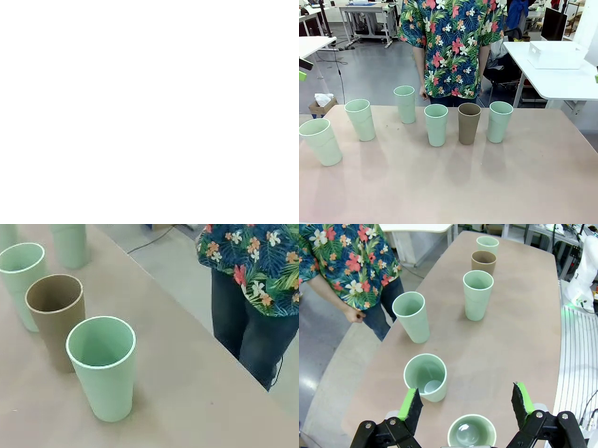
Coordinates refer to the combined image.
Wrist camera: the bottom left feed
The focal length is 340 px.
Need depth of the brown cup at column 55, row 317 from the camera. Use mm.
466 millimetres

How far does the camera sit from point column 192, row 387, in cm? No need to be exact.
57 centimetres

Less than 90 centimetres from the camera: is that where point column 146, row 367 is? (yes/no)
Yes

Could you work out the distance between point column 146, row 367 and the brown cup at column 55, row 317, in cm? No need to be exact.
20 centimetres

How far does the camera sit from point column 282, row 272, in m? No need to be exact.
0.70 metres

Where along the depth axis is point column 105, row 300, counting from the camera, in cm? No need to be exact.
71 centimetres

